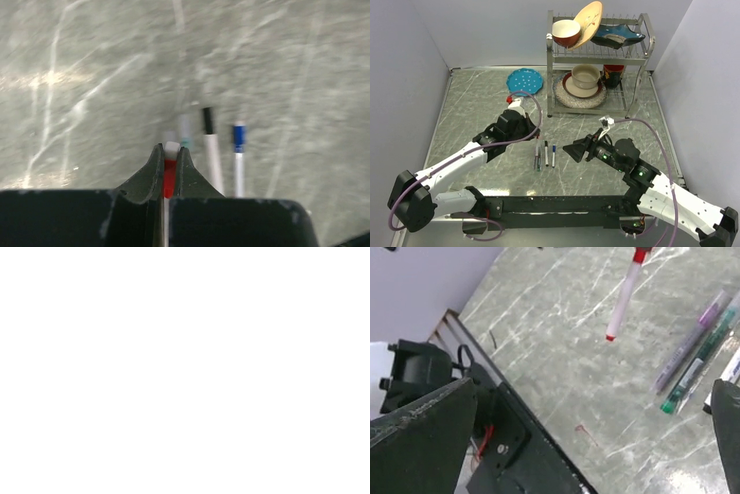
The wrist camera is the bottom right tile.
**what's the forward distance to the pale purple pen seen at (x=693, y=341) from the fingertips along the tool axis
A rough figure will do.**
~0.17 metres

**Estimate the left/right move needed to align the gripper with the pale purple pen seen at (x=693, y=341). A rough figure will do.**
0.09 metres right

